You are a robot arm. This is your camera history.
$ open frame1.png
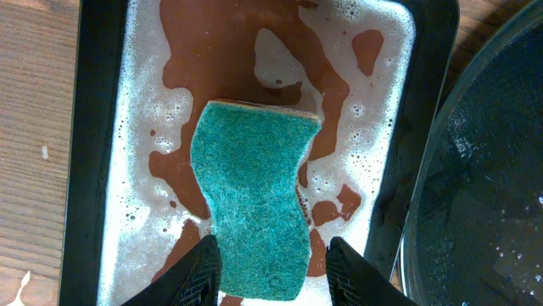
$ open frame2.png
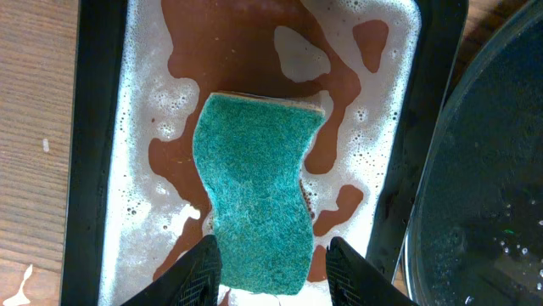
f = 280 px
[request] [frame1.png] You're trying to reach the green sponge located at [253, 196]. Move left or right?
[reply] left
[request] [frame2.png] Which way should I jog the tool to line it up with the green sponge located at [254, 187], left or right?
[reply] left
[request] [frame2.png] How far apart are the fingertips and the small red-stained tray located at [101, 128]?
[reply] 13.5 cm
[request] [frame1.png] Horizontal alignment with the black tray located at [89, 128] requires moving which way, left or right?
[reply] left
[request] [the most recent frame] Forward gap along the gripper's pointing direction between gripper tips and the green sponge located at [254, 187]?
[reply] 6.2 cm
